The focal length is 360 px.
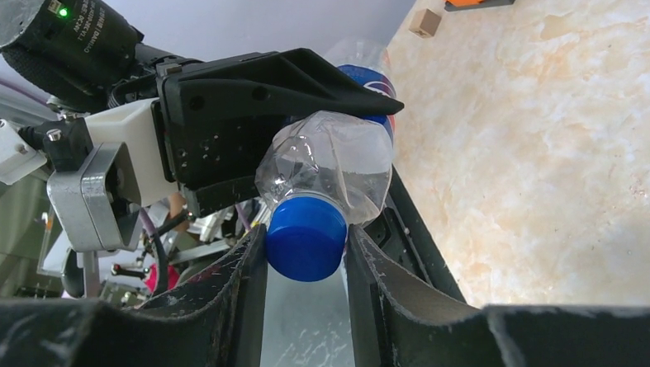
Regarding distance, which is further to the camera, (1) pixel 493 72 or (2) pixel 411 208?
(2) pixel 411 208

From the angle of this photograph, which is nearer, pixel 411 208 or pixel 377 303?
pixel 377 303

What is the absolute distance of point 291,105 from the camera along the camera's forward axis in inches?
7.47

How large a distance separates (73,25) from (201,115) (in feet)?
0.31

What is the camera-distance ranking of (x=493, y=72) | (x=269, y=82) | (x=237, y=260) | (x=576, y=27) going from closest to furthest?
(x=237, y=260) < (x=269, y=82) < (x=576, y=27) < (x=493, y=72)

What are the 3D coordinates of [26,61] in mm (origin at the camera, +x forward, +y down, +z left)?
(191, -67, 164)

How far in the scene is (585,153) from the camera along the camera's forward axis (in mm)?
296

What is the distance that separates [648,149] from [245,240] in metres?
0.30

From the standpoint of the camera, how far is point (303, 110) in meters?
0.19

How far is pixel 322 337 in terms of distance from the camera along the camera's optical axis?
540mm

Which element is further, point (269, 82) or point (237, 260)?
point (269, 82)

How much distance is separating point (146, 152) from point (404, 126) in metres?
0.42

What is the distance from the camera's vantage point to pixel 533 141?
342 millimetres

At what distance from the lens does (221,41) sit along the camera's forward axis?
67.7 cm

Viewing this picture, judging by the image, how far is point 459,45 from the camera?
1.596 ft

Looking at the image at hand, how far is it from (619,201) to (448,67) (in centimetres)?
29.0

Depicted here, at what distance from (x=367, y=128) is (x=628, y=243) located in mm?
216

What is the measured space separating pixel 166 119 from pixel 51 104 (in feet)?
0.54

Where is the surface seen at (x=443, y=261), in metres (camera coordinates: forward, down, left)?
(0.394, 0.085, -0.130)

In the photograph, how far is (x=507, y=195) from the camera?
0.35 m

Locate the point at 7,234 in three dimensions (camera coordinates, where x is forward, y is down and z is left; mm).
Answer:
(2966, 438, 2716)

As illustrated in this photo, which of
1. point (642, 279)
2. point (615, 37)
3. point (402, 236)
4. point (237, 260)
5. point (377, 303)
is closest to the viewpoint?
point (377, 303)

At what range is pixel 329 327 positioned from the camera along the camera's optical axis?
534 mm
